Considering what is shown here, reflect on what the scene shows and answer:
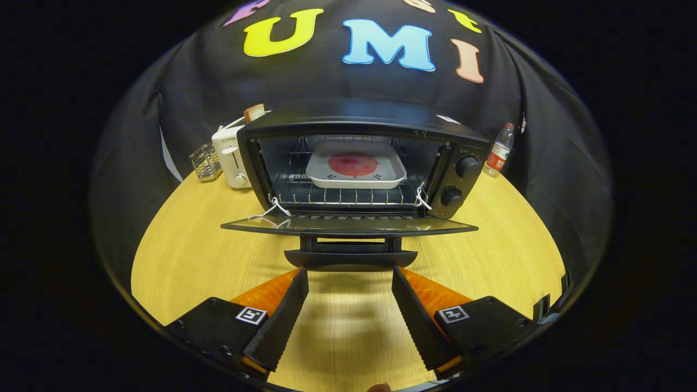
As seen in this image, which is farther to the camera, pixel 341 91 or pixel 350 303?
pixel 341 91

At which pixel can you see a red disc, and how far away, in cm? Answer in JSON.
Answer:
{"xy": [355, 167], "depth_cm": 27.3}

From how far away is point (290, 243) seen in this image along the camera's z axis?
0.772 ft

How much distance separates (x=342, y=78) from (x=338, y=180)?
1.727 ft

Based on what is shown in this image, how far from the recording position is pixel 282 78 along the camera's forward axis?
1.477 feet

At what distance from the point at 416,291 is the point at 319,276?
0.14 meters

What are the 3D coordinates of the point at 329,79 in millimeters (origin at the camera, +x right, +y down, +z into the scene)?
(-85, -502, 479)

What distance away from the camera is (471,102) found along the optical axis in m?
0.53

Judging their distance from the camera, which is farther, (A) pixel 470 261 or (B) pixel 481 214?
(B) pixel 481 214

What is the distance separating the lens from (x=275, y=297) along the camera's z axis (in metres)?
0.09

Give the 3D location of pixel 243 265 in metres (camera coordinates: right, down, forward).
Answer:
(-0.154, 0.101, 0.201)

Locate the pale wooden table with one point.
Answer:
(190, 239)

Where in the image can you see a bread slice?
(254, 112)

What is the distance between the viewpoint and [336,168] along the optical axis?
0.27 metres

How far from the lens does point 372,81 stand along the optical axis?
49.6 centimetres

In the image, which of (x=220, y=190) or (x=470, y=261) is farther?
(x=220, y=190)

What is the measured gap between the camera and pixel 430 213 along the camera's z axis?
23.6 centimetres

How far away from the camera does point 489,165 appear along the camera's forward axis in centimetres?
39.4

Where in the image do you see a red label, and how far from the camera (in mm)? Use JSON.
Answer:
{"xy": [496, 163], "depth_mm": 370}

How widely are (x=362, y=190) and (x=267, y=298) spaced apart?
19.3 centimetres

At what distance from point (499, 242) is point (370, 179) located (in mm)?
278
